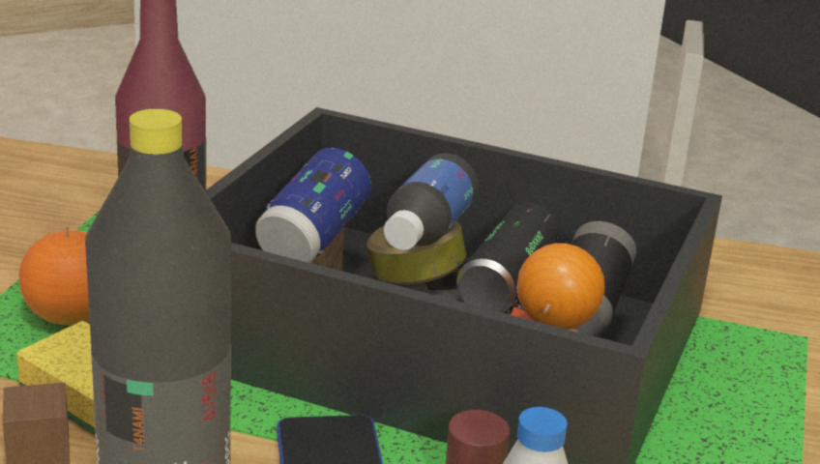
From where the picture was taken, the bottle seen at (x=160, y=308) is about 792 millimetres away.
The camera sees the can seen at (x=416, y=258) at a depth of 1147 millimetres.
From where the picture was taken, the point at (x=540, y=234) is about 1194 millimetres away.
The jar seen at (x=314, y=206) is at a depth of 1131 millimetres.
The camera sees the point at (x=597, y=458) at a depth of 987 millimetres.
Along the camera's viewing axis, the point at (x=430, y=206) is 1115 millimetres out.
The point at (x=12, y=395) is at a depth of 983 millimetres.
The distance from the bottle seen at (x=160, y=308) to the can seen at (x=416, y=258) is 387 millimetres.
